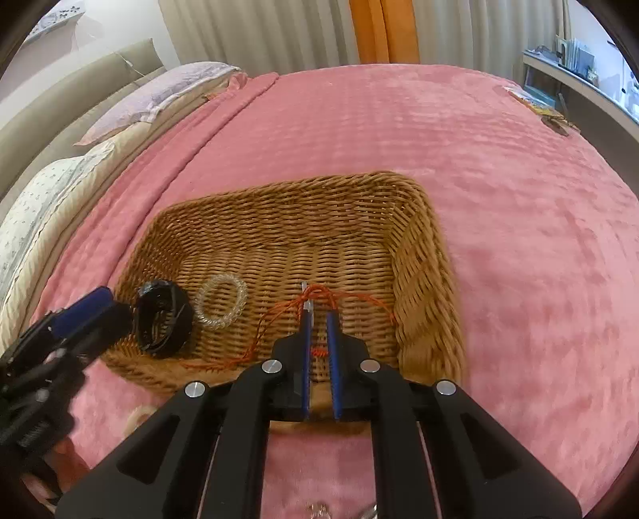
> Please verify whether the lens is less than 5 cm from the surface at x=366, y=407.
No.
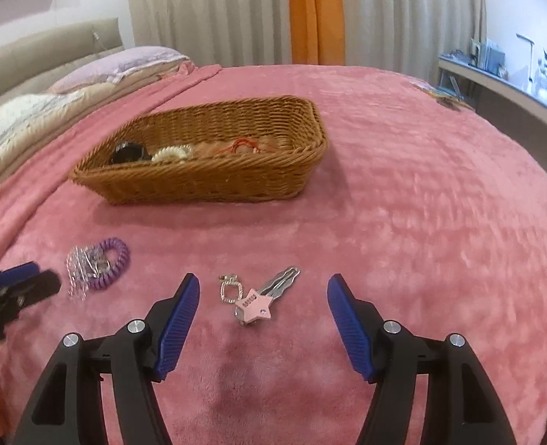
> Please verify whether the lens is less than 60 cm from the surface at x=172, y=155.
Yes.
